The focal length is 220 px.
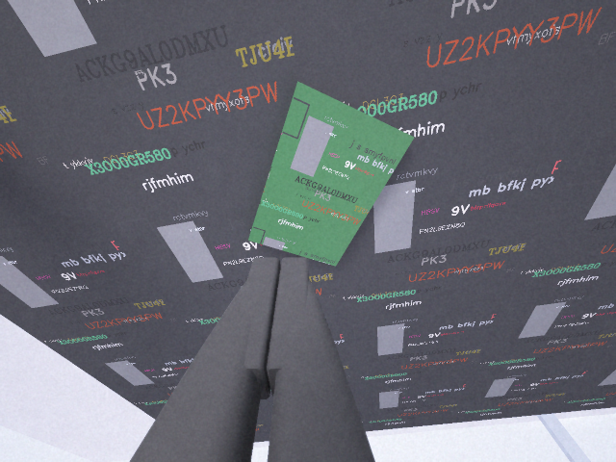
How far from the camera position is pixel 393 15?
0.623ft

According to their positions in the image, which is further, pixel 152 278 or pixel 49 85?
pixel 152 278

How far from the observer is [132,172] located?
256mm

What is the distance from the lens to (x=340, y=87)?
0.711 feet

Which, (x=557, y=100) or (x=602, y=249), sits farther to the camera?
(x=602, y=249)

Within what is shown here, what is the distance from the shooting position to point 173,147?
243 mm

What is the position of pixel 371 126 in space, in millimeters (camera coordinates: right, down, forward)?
(63, -104, 221)

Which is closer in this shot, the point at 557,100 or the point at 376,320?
the point at 557,100

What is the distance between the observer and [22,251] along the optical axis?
0.312m

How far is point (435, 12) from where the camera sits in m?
0.189

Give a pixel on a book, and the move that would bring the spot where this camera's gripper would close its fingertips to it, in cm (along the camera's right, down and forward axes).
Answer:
(324, 176), offset (2.9, -7.8, 16.0)

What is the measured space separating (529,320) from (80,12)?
2.472 feet

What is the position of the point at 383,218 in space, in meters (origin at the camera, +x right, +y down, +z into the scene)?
(0.101, -0.017, 0.297)

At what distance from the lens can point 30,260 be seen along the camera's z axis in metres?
0.320

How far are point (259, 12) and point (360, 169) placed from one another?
6.44 inches

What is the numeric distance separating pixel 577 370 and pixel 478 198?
0.632 metres

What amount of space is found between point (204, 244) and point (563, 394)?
100.2 centimetres

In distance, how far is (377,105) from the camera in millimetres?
226
